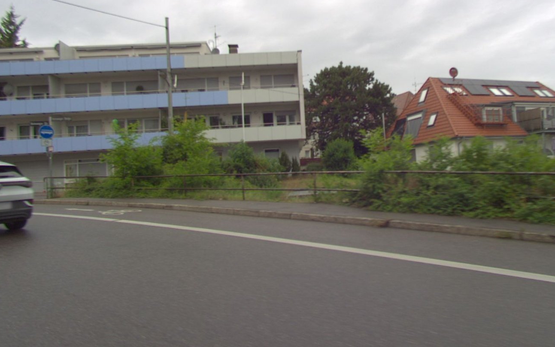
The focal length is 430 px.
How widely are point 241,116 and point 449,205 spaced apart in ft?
84.5

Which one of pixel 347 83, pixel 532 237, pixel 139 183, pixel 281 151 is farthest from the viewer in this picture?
pixel 347 83

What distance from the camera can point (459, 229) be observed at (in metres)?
7.37

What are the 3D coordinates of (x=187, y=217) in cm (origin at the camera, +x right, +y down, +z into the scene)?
(-233, 111, 1149)

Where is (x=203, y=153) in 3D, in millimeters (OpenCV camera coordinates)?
(-2738, -748, 16341)

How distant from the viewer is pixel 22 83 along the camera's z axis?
33.6 metres

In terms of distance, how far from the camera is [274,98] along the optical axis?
31646mm

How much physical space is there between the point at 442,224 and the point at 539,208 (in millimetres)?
1873

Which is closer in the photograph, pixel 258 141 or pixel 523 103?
pixel 258 141

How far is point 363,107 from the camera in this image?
44.0 metres

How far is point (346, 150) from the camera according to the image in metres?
34.4

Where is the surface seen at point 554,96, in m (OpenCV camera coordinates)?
(28.36, -7.60, 41.55)

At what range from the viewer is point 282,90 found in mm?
31661

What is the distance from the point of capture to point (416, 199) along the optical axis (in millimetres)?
9288

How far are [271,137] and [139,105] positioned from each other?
32.1 feet

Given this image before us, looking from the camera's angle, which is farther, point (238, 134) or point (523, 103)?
point (523, 103)

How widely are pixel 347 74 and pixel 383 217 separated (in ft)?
132

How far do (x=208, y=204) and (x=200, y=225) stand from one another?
313 centimetres

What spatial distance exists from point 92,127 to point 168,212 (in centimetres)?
2388

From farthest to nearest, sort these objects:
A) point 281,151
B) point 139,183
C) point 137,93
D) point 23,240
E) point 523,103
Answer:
1. point 523,103
2. point 137,93
3. point 281,151
4. point 139,183
5. point 23,240

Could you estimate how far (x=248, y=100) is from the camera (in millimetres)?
31680

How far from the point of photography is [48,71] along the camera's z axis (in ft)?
105

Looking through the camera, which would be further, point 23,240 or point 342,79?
point 342,79
